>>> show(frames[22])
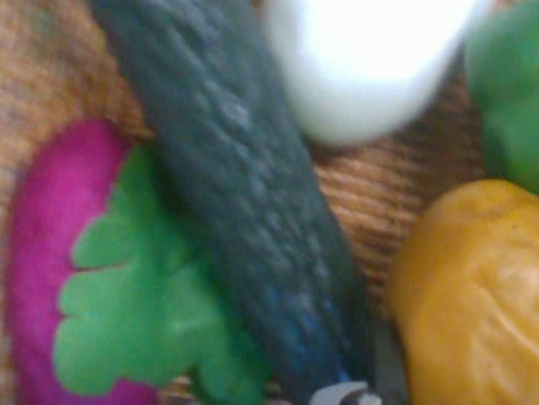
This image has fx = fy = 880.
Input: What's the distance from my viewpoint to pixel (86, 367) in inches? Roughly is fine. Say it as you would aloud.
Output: Nine inches.
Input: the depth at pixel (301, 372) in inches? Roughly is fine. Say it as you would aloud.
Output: Eight inches.
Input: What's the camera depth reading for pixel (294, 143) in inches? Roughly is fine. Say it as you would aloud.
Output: Eight inches.
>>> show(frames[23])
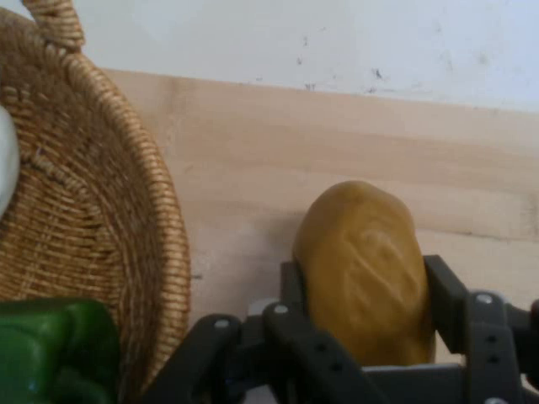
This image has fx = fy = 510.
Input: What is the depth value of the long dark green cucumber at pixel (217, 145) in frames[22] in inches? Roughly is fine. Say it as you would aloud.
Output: Eight inches.
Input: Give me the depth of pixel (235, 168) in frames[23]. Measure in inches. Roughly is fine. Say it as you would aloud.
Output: Eleven inches.
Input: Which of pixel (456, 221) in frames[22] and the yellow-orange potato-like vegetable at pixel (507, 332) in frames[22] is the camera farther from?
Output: Pixel (456, 221) in frames[22].
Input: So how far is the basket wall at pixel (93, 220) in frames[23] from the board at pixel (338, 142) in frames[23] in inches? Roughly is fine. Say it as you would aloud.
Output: Five inches.
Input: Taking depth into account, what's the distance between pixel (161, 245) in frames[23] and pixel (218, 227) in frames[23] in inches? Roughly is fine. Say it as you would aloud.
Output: Three inches.
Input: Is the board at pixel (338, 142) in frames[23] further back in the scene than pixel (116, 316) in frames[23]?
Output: Yes.
